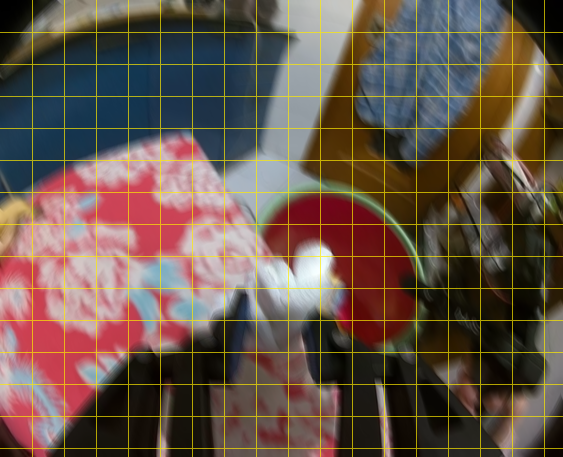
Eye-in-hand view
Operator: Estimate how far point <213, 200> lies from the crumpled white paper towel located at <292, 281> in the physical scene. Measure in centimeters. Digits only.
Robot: 17.1
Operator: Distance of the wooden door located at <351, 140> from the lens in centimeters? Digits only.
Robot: 99.7
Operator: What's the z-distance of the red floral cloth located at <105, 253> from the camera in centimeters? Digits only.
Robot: 16.4
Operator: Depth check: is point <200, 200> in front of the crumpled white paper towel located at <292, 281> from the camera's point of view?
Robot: Nope
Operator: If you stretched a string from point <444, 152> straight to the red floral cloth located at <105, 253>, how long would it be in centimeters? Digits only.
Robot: 122.7
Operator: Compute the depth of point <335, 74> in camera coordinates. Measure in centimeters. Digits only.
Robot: 79.2
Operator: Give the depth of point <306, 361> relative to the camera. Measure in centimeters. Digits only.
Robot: 15.5
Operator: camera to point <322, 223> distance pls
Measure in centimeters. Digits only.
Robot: 35.9
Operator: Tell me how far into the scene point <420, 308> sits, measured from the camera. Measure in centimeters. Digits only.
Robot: 21.8
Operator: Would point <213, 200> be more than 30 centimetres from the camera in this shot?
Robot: Nope
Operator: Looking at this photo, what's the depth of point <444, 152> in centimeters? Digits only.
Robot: 75.4
